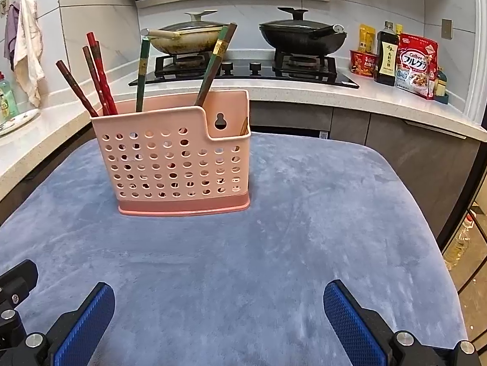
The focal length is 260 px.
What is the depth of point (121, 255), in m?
0.294
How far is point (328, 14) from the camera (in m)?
0.852
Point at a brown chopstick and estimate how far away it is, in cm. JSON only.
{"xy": [63, 68], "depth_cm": 21.9}
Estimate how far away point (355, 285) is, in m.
0.245
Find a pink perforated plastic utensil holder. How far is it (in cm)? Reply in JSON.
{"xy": [170, 161], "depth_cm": 29.4}
